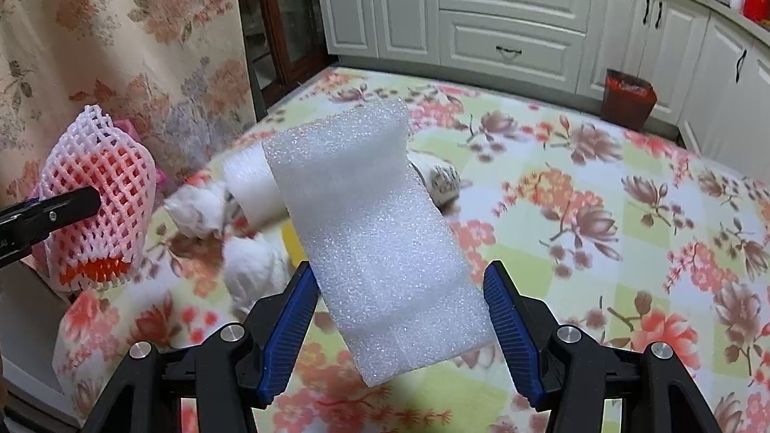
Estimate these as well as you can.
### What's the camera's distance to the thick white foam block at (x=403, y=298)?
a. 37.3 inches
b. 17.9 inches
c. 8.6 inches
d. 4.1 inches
d. 4.1 inches

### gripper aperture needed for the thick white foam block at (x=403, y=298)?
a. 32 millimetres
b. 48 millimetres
b. 48 millimetres

